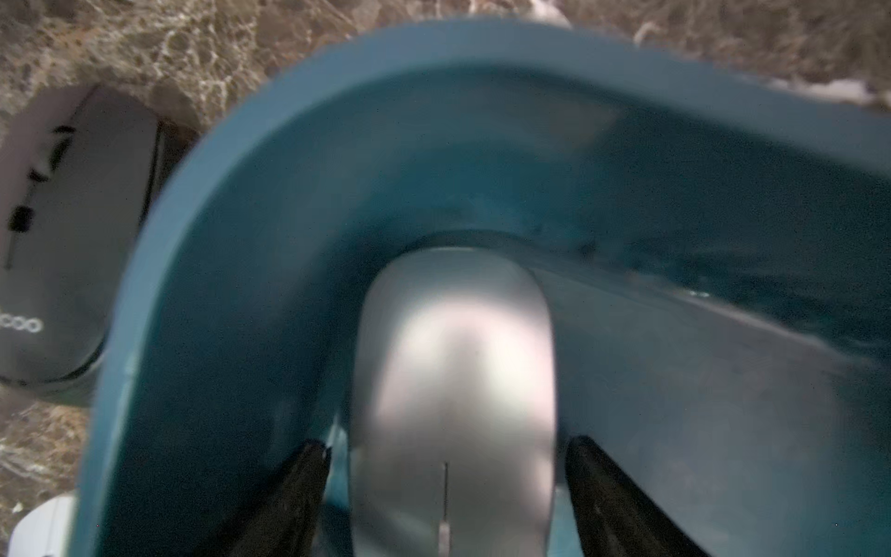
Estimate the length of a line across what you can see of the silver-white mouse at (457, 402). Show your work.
True span: about 5.2 cm
Endpoints: (350, 402), (556, 402)
Apparent span = 556 - 350 = 206 px
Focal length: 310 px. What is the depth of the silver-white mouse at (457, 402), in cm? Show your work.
Depth = focal length * true span / apparent span = 310 * 5.2 / 206 = 7.8 cm
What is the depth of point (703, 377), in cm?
9.7
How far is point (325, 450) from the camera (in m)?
0.09
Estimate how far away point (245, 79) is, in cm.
10.8
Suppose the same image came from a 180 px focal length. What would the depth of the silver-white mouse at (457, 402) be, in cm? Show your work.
Depth = focal length * true span / apparent span = 180 * 5.2 / 206 = 4.5 cm
